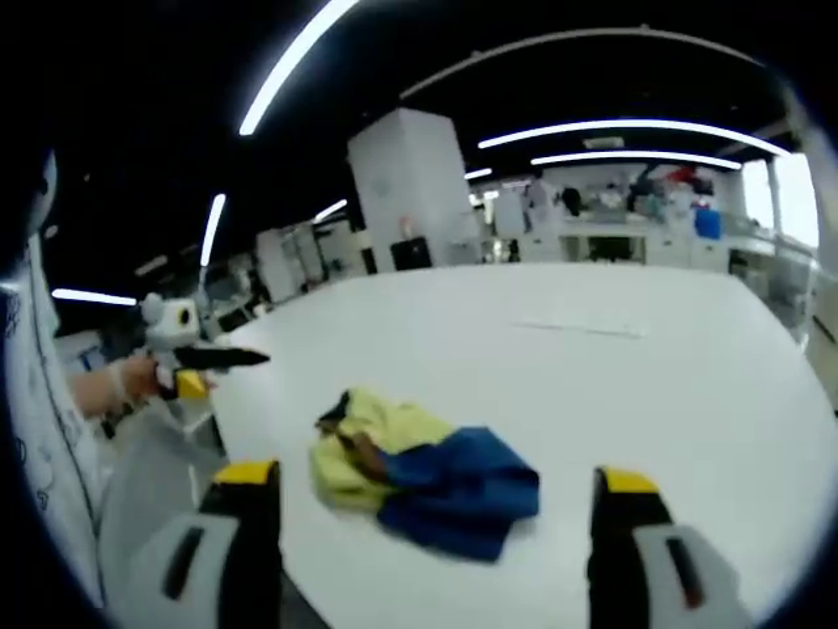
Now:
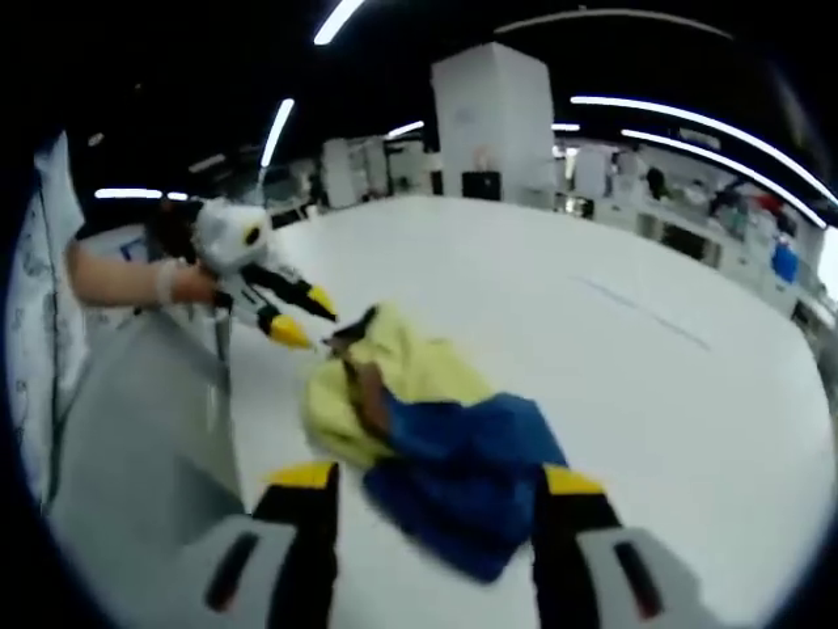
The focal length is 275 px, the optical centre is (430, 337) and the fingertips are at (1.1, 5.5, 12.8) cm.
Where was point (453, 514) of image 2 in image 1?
[450, 516]
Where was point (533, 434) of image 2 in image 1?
[490, 448]
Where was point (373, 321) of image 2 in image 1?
[350, 402]
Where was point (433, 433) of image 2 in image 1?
[419, 467]
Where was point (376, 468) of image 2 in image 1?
[385, 505]
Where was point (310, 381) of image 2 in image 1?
[315, 457]
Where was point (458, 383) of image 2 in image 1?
[427, 430]
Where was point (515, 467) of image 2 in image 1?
[481, 472]
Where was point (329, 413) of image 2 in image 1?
[337, 475]
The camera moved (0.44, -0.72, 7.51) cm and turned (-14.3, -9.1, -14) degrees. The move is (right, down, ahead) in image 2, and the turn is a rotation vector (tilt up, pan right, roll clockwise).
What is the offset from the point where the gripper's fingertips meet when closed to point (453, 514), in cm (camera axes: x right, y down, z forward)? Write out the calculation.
Match in image 1: (450, 516)
Lens distortion: too large to triangulate
Estimated depth ~ 13.5 cm
Right of the camera ~ 1.3 cm
Down from the camera ~ 10.2 cm
Offset = (right, down, depth) - fingertips = (1.3, 10.2, 13.5) - (1.1, 5.5, 12.8) = (0.2, 4.7, 0.7) cm
Is that point where the fingertips would close? no
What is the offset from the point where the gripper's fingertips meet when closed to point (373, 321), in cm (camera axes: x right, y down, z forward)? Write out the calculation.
Match in image 1: (350, 402)
Lens distortion: too large to triangulate
Estimated depth ~ 28.5 cm
Right of the camera = (x - centre x) * depth / focal length = (373 - 430) * 28.5 / 275 = -5.9 cm
Down from the camera = (y - centre y) * depth / focal length = (321 - 337) * 28.5 / 275 = -1.7 cm
Offset = (right, down, depth) - fingertips = (-5.9, -1.7, 28.5) - (1.1, 5.5, 12.8) = (-7.0, -7.2, 15.7) cm
Is that point where the fingertips would close? no
